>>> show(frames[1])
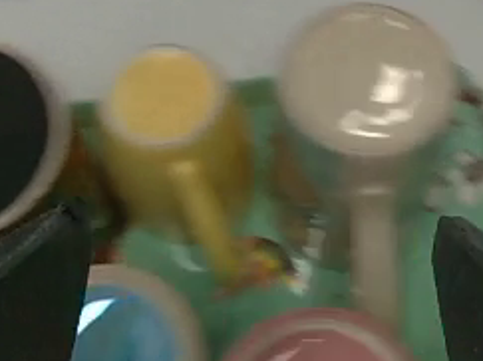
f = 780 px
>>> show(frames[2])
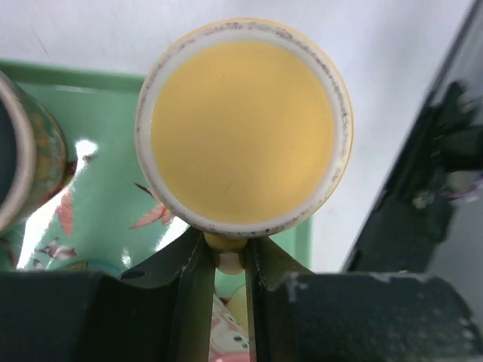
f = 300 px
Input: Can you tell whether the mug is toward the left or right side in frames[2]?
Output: left
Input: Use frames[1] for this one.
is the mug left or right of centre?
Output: right
